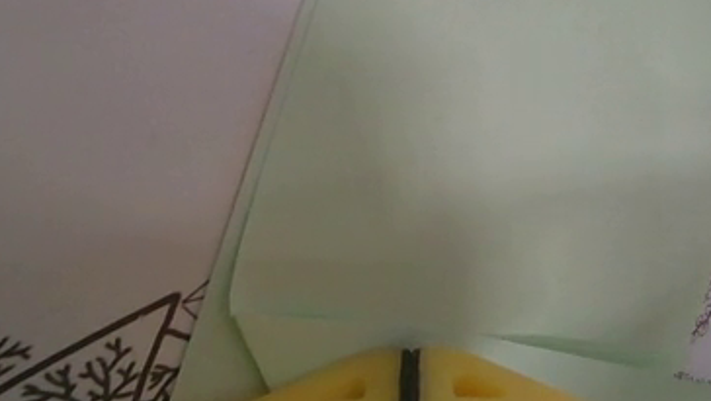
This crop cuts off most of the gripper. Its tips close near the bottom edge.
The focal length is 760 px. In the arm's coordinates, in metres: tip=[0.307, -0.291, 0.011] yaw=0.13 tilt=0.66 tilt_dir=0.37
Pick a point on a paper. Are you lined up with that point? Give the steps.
Paper: pixel (581, 6)
Where the gripper would land, going straight down: (401, 379)
Offset right in the image: about 0.029 m
Offset up in the image: about 0.044 m
Image right, in the arm's axes = (cos(yaw), sin(yaw)) = (cos(0.13), sin(0.13)) = (0.992, 0.130)
Image up, in the arm's axes = (-sin(yaw), cos(yaw)) = (-0.130, 0.992)
Move = offset right * image right + offset up * image up = 0.029 * (0.992, 0.130) + 0.044 * (-0.130, 0.992) = (0.023, 0.047) m
Goal = tip + move = (0.307, -0.291) + (0.023, 0.047) = (0.330, -0.244) m
Distance to move = sqrt(0.023^2 + 0.047^2) = 0.052 m
Lined up (within 0.02 m)? 0.052 >= 0.02, so no
